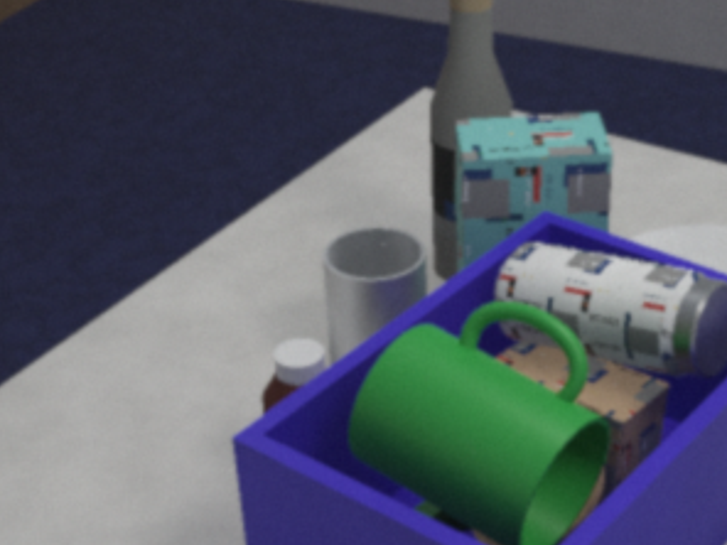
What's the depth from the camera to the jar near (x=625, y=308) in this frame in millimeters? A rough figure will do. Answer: 849 millimetres
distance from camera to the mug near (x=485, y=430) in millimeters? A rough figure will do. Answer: 757 millimetres
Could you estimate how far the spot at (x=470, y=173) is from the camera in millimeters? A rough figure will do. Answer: 971 millimetres
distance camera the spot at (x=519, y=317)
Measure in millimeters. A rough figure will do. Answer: 789 millimetres
